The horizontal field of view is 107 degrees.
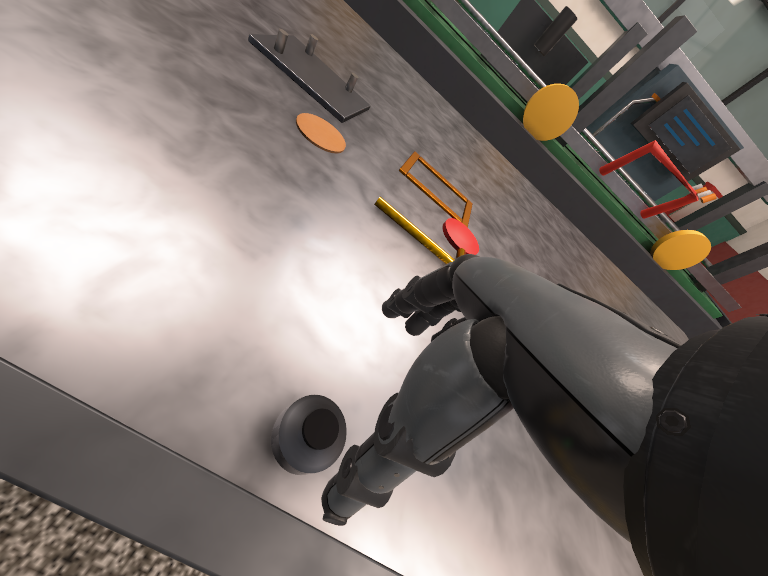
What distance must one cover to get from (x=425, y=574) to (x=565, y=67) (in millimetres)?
2509

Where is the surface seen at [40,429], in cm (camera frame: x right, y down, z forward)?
(-16.0, 6.6, 13.3)

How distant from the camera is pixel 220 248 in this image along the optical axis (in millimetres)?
263

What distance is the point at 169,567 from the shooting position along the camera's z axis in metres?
0.66

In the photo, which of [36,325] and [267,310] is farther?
[267,310]

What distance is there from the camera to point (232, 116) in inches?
14.38

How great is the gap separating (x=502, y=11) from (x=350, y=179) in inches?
173.26

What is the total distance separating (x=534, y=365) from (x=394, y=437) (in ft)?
0.18

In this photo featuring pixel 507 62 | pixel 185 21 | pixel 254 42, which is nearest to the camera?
pixel 185 21

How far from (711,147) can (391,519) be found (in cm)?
288.0

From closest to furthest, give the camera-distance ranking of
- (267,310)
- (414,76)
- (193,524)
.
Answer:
(193,524) < (267,310) < (414,76)

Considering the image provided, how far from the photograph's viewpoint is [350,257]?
1.157ft

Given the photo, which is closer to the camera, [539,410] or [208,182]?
[539,410]

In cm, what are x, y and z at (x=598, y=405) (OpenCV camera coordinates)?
(3.9, 2.1, 5.2)

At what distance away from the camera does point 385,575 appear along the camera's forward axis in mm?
179

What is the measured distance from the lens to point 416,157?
62.0cm

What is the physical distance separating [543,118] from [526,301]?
1.92 meters

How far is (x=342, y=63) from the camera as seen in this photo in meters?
0.68

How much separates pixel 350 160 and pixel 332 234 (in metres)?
0.18

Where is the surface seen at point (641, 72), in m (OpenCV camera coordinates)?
(1.325, -1.109, 1.468)

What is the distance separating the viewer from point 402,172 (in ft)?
1.80

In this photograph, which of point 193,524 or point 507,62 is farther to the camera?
point 507,62

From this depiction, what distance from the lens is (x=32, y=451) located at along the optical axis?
0.422 feet
